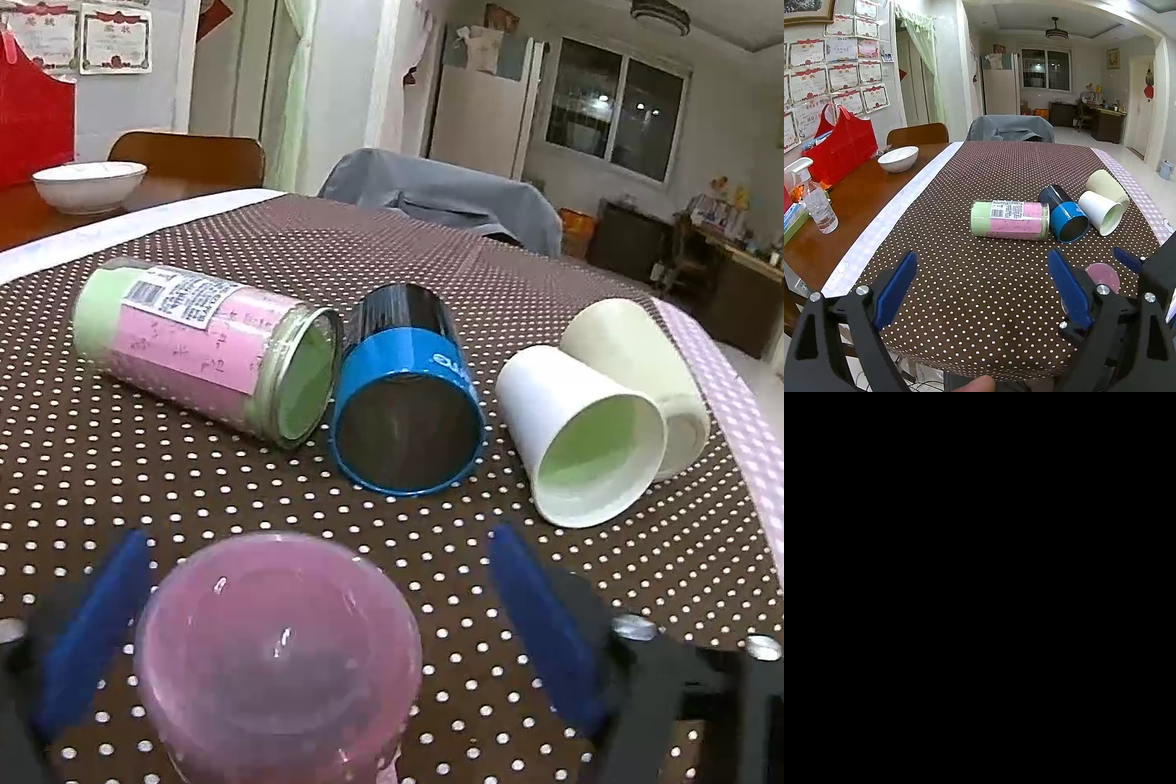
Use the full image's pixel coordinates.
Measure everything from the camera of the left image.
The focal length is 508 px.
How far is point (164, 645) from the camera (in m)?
0.083
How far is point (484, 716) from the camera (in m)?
0.135
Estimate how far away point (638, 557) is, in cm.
20.1
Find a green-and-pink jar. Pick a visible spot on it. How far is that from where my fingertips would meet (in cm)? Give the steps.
Where the fingertips would meet: at (321, 534), depth ≈ 12.9 cm
Green-and-pink jar: at (204, 354), depth ≈ 21.7 cm
Forward = object depth − fingertip depth = 21.7 − 12.9 = 8.8 cm
Right of the fingertips ≈ -5.0 cm
Down from the fingertips ≈ -5.4 cm
Distance = √(forward² + right² + down²) = √(8.8² + (-5.0)² + (-5.4)²) = 11.5 cm
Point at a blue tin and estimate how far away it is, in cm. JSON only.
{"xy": [406, 412], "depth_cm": 20.6}
